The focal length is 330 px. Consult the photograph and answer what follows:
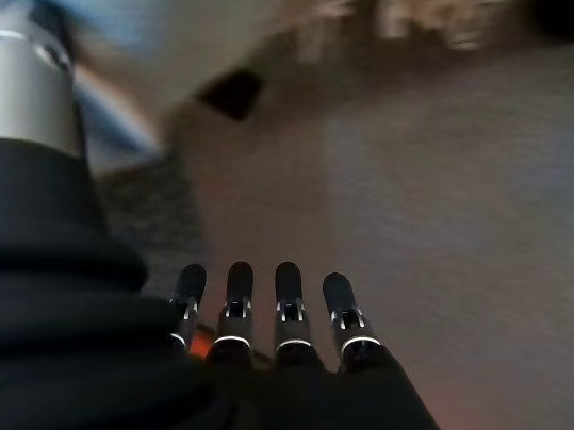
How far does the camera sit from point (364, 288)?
0.517 meters

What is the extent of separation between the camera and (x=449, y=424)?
58.1 centimetres

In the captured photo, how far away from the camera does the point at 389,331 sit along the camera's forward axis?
538mm

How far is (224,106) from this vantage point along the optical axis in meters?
0.464

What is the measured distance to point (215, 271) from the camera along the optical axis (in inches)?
26.04

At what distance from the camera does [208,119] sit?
1.607ft

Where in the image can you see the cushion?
(203, 10)
